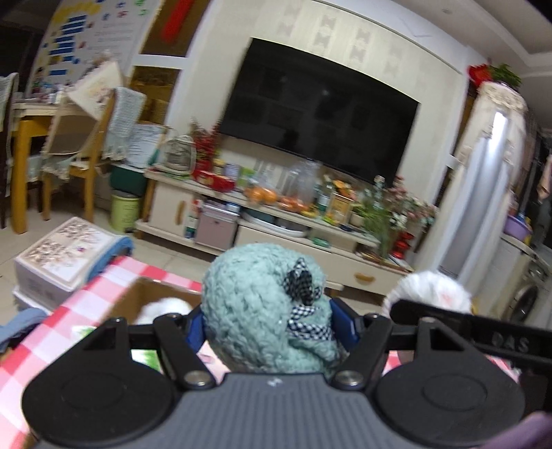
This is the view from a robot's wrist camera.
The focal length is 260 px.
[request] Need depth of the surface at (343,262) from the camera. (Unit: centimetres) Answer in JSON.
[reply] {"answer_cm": 142.9}
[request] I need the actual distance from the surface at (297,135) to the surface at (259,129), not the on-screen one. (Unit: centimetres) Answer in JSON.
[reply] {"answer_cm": 22.8}
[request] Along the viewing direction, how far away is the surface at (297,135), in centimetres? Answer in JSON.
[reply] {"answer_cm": 142.9}
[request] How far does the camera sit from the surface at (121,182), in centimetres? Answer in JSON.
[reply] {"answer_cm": 131.9}
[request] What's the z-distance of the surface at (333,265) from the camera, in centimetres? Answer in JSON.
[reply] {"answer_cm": 143.2}
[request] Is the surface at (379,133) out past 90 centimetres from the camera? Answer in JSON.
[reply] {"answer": true}
